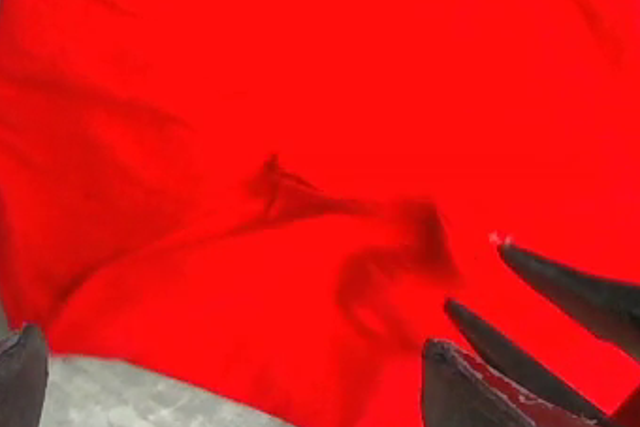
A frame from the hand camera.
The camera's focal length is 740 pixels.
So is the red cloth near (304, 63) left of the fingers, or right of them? right
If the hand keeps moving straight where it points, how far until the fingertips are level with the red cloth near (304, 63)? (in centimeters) 21
